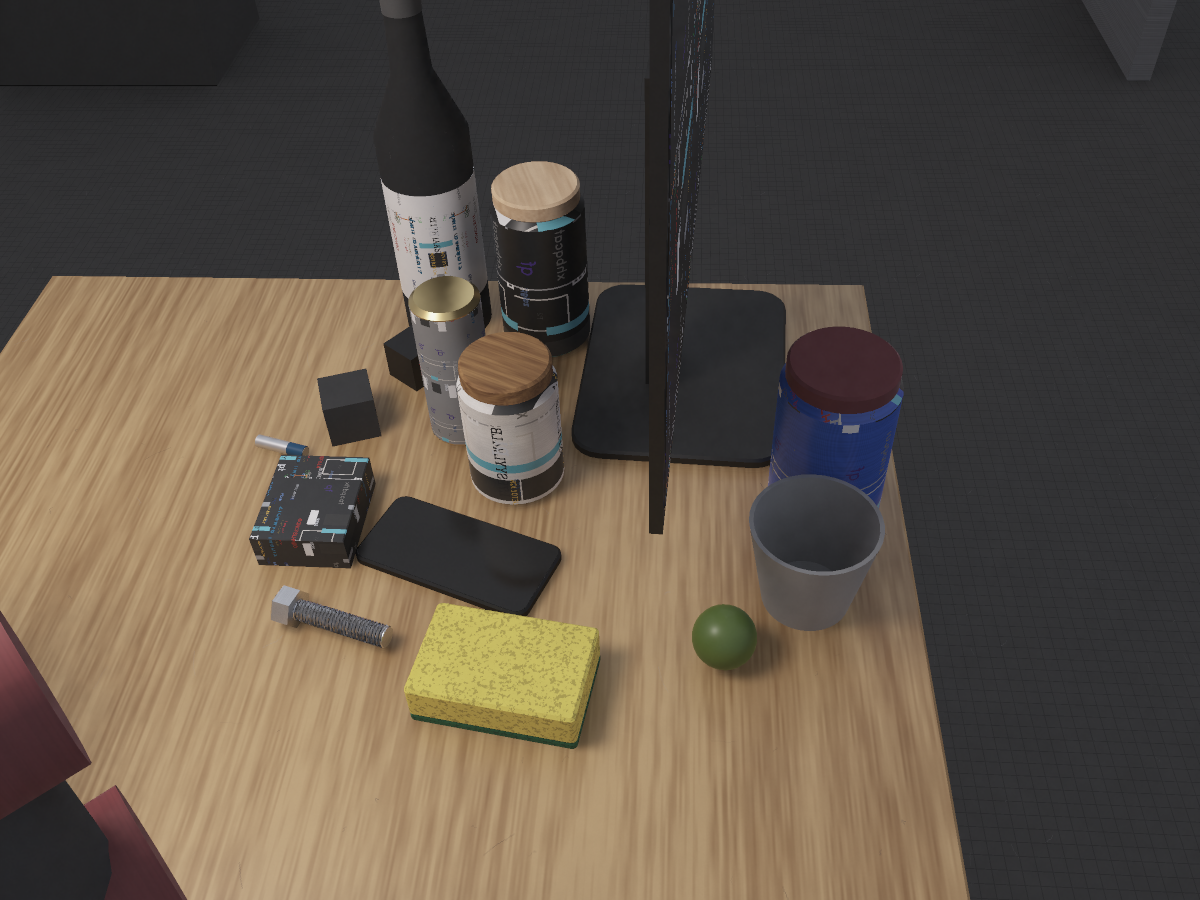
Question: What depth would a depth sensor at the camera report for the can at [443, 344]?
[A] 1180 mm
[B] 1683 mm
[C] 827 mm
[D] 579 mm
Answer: C

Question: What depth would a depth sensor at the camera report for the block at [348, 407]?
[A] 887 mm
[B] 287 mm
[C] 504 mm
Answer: A

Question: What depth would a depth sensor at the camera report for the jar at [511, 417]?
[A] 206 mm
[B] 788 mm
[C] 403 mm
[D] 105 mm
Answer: B

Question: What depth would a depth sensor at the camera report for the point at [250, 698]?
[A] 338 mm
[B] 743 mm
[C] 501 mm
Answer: B

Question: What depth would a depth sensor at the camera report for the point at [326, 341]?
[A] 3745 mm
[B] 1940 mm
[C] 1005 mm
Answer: C

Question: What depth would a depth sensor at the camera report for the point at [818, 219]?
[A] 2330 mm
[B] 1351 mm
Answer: A

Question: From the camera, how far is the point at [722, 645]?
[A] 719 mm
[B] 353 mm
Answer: A

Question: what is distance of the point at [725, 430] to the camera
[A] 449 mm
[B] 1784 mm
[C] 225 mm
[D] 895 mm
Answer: D

